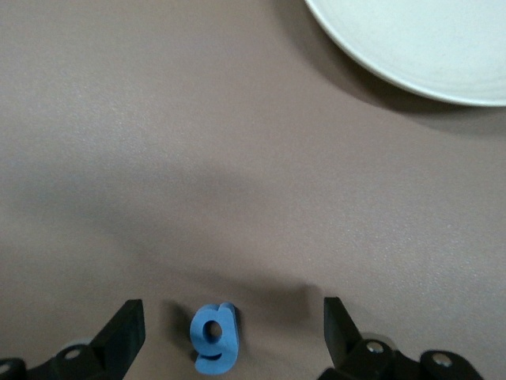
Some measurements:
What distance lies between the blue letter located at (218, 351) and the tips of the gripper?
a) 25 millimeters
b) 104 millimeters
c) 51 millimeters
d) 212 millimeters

a)

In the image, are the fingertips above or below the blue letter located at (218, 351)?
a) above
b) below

a)

